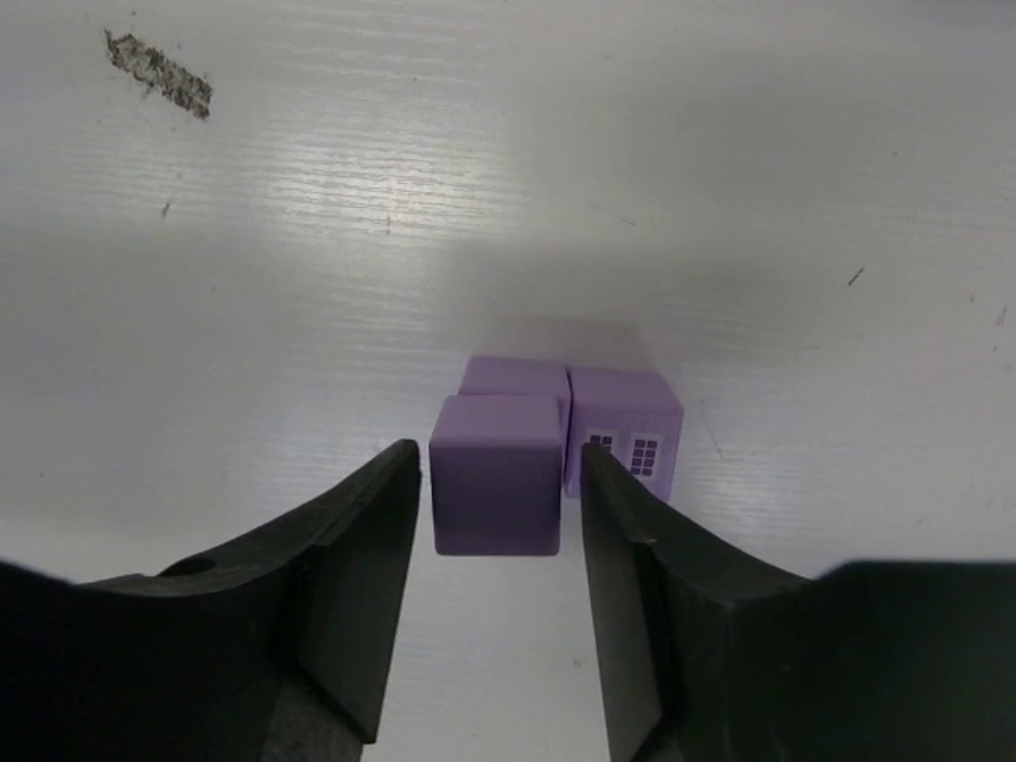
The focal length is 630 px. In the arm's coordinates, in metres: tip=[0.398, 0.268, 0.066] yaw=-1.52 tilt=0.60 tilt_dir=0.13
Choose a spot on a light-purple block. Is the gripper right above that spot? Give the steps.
Light-purple block: at (496, 443)
Going straight down, the gripper lands at: (497, 456)
Error right in the image ≈ 0.001 m
Error up in the image ≈ 0.009 m
Image right, in the arm's axes = (cos(yaw), sin(yaw)) = (cos(-1.52), sin(-1.52)) = (0.051, -0.999)
Image up, in the arm's axes = (-sin(yaw), cos(yaw)) = (0.999, 0.051)
Move = error right * image right + error up * image up = 0.001 * (0.051, -0.999) + 0.009 * (0.999, 0.051) = (0.009, -0.001) m
New position = tip + move = (0.398, 0.268) + (0.009, -0.001) = (0.407, 0.267) m
Length of the move = sqrt(0.009^2 + (-0.001)^2) = 0.009 m
Lined up (within 0.02 m)? 0.009 < 0.02, so yes
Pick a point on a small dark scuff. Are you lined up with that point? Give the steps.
Small dark scuff: at (132, 56)
Going straight down, the gripper lands at: (497, 456)
Error right in the image ≈ -0.103 m
Error up in the image ≈ 0.097 m
Image right, in the arm's axes = (cos(yaw), sin(yaw)) = (cos(-1.52), sin(-1.52)) = (0.051, -0.999)
Image up, in the arm's axes = (-sin(yaw), cos(yaw)) = (0.999, 0.051)
Move = error right * image right + error up * image up = -0.103 * (0.051, -0.999) + 0.097 * (0.999, 0.051) = (0.092, 0.108) m
New position = tip + move = (0.398, 0.268) + (0.092, 0.108) = (0.490, 0.376) m
Length of the move = sqrt(0.092^2 + 0.108^2) = 0.142 m
Lined up (within 0.02 m)? 0.142 >= 0.02, so no
